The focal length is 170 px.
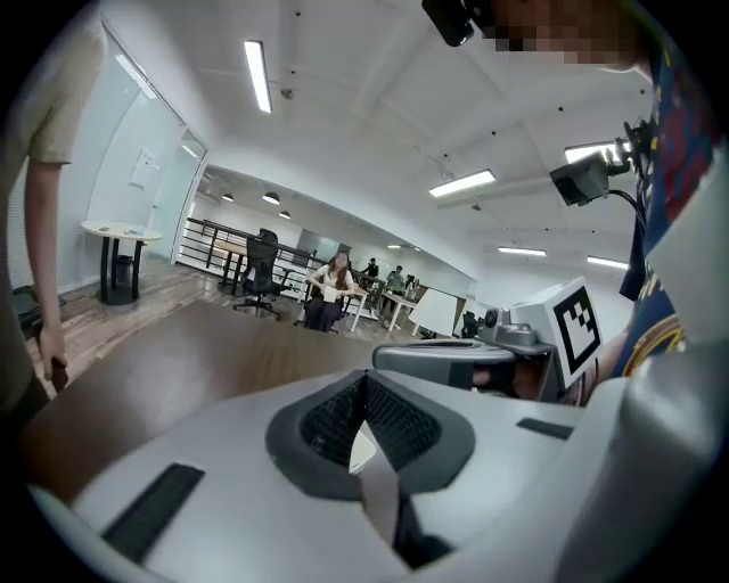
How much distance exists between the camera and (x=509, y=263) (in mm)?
4601

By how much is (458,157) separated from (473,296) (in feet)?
15.185

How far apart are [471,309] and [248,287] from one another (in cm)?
639.8

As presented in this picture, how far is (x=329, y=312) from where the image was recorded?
1915 mm

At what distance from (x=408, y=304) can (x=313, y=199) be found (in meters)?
3.053

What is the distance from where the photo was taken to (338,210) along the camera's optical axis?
3.443 m

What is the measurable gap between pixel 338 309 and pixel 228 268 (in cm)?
214.4

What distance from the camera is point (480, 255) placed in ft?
17.246

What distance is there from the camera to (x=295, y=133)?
8.972 feet

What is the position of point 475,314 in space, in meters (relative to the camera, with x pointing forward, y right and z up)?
(5.311, 3.846, -0.930)

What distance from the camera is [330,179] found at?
322.5 centimetres

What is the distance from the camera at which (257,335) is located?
550 mm

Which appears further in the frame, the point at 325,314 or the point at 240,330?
the point at 325,314

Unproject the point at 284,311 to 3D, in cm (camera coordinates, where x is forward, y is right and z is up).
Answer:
(255.3, -126.5, -37.0)

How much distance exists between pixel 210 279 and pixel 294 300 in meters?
1.692

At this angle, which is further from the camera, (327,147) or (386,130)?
(327,147)

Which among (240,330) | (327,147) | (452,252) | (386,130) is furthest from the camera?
(452,252)

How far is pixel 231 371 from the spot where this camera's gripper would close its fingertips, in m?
0.437

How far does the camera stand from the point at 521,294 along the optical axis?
4094 mm

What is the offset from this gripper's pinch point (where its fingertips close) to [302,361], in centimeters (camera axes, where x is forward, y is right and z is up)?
(40.2, -20.8, -18.4)

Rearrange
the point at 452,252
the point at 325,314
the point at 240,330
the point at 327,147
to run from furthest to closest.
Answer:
the point at 452,252 → the point at 327,147 → the point at 325,314 → the point at 240,330

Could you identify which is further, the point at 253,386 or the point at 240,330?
the point at 240,330

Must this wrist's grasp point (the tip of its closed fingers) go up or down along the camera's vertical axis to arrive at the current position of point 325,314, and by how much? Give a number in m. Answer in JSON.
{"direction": "down", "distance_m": 0.246}

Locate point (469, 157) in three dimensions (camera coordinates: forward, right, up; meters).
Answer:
(2.327, 1.869, 2.319)

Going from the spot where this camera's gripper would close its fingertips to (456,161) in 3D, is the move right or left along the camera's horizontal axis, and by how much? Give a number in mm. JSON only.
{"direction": "right", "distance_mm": 1709}

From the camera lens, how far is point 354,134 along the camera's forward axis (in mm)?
2736

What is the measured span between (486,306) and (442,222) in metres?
3.175
